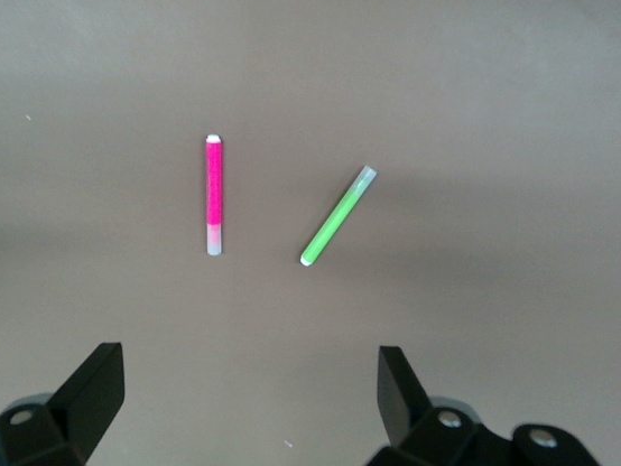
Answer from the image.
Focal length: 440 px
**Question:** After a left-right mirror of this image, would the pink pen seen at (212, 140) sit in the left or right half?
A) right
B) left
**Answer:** A) right

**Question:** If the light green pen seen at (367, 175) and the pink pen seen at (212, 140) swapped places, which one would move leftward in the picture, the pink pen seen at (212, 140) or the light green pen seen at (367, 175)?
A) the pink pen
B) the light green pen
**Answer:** B) the light green pen

